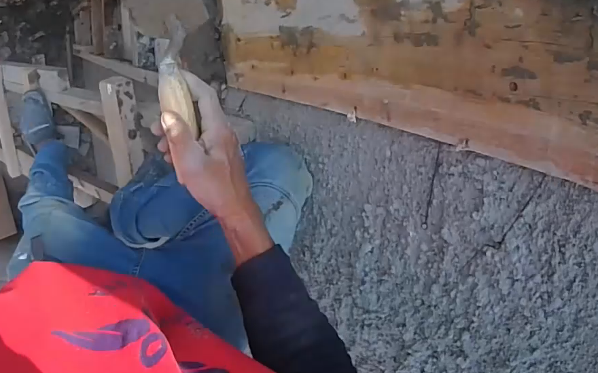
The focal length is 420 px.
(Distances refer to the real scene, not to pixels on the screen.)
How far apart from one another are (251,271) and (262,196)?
161mm

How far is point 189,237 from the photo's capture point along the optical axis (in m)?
0.580

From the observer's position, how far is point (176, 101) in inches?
15.46

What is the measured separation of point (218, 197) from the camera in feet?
1.284

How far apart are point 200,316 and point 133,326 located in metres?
0.296

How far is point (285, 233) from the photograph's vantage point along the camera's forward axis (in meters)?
0.580

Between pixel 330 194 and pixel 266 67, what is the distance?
22.2cm

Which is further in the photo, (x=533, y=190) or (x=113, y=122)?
(x=113, y=122)

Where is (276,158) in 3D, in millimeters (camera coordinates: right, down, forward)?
(-31, -38, 577)

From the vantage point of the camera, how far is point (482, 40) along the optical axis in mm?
328

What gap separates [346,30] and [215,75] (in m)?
0.370

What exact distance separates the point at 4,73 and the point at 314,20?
1216 millimetres

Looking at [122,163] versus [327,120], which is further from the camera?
[122,163]

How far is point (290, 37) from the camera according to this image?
569 millimetres

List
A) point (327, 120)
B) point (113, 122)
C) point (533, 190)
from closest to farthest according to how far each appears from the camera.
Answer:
point (533, 190), point (327, 120), point (113, 122)

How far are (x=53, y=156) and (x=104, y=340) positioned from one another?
0.847 m

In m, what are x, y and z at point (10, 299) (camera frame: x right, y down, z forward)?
(-0.245, 0.106, 0.293)

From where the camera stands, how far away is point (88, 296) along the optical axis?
1.179 ft

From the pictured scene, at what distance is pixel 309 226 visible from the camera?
0.649m

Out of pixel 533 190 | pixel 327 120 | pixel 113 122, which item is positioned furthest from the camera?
pixel 113 122

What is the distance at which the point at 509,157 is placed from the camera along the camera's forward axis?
0.336 m

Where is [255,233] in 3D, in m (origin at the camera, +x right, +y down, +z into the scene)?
(-0.041, 0.045, 0.399)
